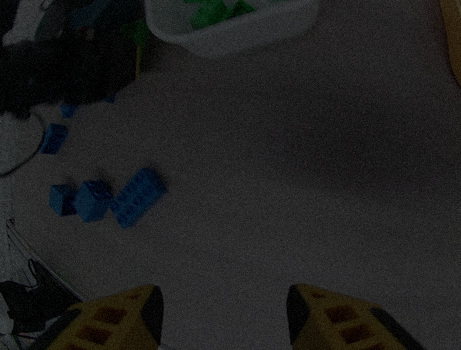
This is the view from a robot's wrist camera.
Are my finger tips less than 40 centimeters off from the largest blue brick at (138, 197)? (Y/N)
Y

